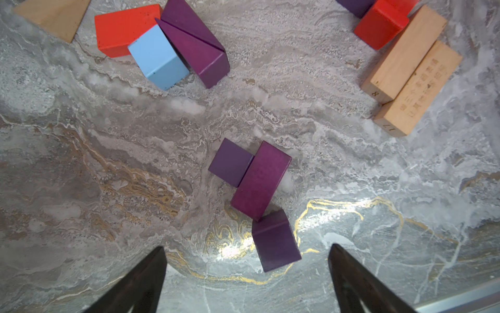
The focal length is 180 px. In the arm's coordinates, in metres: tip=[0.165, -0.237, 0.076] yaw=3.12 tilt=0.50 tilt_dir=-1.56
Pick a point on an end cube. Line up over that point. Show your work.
End cube: at (276, 241)
Going straight down, the gripper lands at: (249, 219)
Offset right in the picture ~ 0.020 m
Offset up in the picture ~ -0.011 m
Picture right, in the arm's axes = (cos(yaw), sin(yaw)) = (cos(3.12), sin(3.12)) = (-1.000, 0.022)
Picture up, in the arm's axes = (-sin(yaw), cos(yaw)) = (-0.022, -1.000)
Move = offset right * picture right + offset up * picture up = 0.020 * (-1.000, 0.022) + (-0.011) * (-0.022, -1.000) = (-0.020, 0.011) m
Target = tip + move = (0.165, -0.237) + (-0.020, 0.011) = (0.145, -0.226) m
Distance to move = sqrt((-0.020)**2 + 0.011**2) = 0.023 m
Lined up before the move (within 0.02 m)? 0.023 >= 0.02, so no
